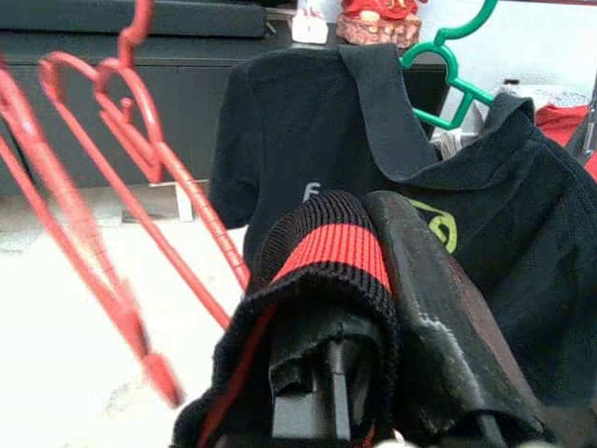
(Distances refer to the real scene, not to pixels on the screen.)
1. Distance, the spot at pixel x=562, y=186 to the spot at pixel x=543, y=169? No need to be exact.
20 millimeters
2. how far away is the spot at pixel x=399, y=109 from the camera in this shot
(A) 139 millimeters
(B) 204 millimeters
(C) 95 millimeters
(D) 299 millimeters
(D) 299 millimeters
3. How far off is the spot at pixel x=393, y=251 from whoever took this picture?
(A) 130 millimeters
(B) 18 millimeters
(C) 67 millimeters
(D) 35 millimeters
(C) 67 millimeters
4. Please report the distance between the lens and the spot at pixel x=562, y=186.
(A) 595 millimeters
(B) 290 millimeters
(B) 290 millimeters
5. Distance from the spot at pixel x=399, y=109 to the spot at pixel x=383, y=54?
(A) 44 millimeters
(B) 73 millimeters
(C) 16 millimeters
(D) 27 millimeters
(A) 44 millimeters
